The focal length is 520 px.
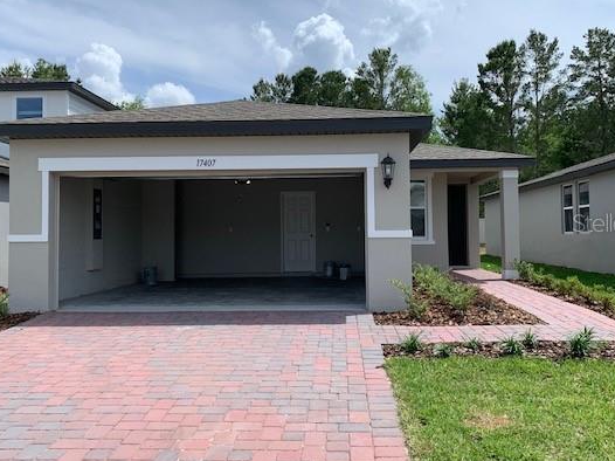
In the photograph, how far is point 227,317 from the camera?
26.6 ft

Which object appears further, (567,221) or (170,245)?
(567,221)

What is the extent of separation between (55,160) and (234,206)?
608 cm

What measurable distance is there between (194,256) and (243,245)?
1.36 metres

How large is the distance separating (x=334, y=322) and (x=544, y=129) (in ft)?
91.4

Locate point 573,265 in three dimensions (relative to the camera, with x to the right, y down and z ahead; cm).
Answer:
(814, 105, 1602)

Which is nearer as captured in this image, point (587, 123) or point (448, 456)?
point (448, 456)

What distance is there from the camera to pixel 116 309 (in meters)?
8.90

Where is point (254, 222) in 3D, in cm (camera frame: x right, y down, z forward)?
(-144, -21, 1413)

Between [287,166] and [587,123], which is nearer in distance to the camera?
[287,166]

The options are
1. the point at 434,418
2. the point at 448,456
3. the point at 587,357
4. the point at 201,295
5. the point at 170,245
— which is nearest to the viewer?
the point at 448,456

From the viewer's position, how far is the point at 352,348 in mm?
6209

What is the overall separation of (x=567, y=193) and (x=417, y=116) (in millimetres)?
10772

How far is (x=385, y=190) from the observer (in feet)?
27.0

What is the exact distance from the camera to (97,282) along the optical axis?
36.0 ft

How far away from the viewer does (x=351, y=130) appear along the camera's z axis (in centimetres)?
817

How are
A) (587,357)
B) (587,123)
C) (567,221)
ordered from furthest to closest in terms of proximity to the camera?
(587,123), (567,221), (587,357)

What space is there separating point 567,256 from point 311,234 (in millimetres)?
8377

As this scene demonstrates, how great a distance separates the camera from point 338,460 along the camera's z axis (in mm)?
3383

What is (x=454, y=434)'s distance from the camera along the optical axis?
146 inches

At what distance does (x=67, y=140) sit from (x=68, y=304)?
2.84 metres

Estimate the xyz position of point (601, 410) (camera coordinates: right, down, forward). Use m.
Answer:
(2.32, 1.41, 4.14)

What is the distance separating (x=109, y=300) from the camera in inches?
387
